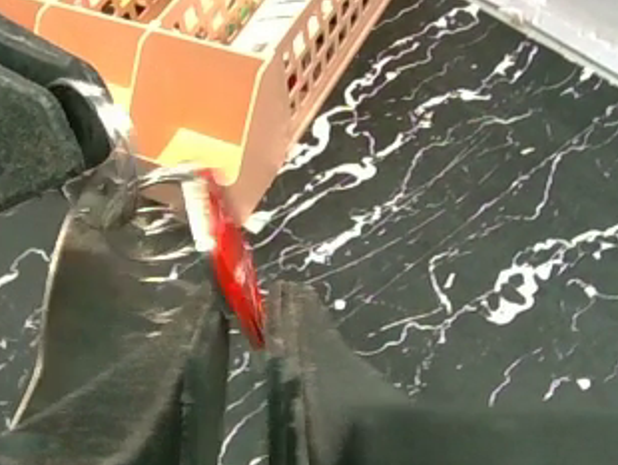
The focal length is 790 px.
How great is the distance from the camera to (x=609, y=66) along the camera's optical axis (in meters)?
0.548

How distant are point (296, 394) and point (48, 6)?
1.523 feet

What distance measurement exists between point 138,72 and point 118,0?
11.8 cm

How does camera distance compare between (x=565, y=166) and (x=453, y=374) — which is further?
(x=565, y=166)

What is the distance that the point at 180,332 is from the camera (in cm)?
11.3

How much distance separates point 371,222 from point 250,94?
0.108 meters

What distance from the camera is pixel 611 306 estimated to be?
1.431 ft

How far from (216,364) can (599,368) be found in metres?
0.347

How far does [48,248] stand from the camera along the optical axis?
1.612 ft

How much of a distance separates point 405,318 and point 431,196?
9.0cm

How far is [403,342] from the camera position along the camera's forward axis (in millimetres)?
433

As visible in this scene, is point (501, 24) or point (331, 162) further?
point (501, 24)

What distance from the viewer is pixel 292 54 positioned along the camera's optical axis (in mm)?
481

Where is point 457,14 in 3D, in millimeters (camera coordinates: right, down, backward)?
(113, -166, -596)

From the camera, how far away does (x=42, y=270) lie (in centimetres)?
48.1

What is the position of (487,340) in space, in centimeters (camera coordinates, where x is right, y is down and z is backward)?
(9.7, 5.8, -43.0)

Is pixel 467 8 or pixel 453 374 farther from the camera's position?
pixel 467 8

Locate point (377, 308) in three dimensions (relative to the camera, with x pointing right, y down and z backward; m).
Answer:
(0.039, 0.043, -0.447)

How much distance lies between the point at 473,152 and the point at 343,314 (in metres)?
0.146

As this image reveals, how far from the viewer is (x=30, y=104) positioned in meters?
0.115

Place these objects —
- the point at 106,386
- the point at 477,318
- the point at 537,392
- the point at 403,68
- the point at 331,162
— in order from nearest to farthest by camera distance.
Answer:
the point at 106,386, the point at 537,392, the point at 477,318, the point at 331,162, the point at 403,68

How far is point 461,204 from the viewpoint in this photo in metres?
0.487

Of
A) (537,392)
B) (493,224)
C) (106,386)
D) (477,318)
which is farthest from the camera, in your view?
(493,224)
